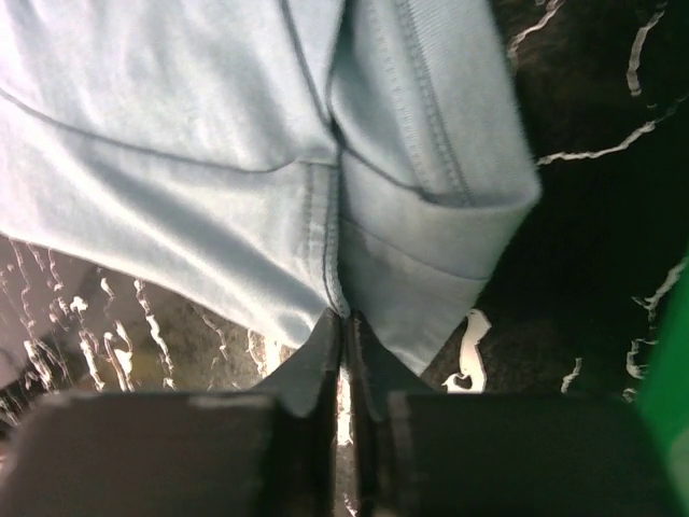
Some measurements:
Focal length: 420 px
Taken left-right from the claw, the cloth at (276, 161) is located 2.2 cm to the left.
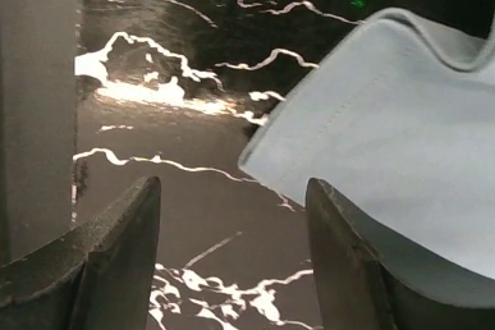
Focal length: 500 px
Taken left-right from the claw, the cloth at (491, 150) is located 9.8 cm to the right.
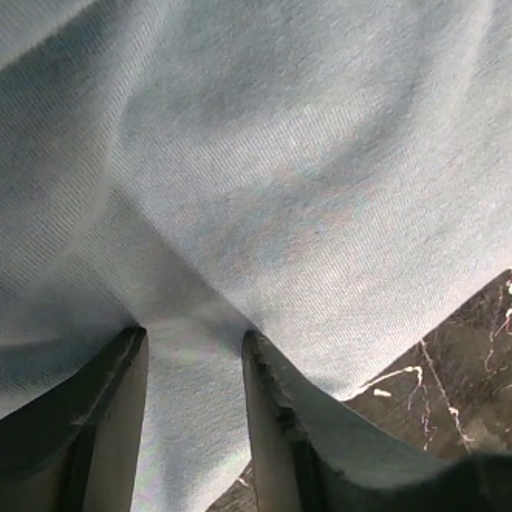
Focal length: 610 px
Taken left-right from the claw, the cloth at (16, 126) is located 2.7 cm to the left.
